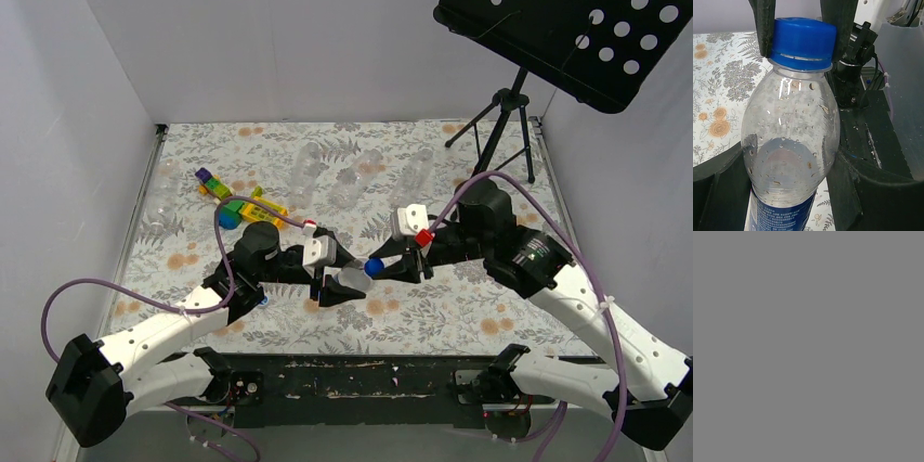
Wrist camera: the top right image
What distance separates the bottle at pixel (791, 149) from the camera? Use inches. 4 in.
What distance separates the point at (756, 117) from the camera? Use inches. 4 in.
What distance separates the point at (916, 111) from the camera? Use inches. 18 in.
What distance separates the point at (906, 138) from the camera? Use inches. 16 in.
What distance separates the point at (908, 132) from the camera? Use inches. 16 in.
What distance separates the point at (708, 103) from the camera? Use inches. 17 in.
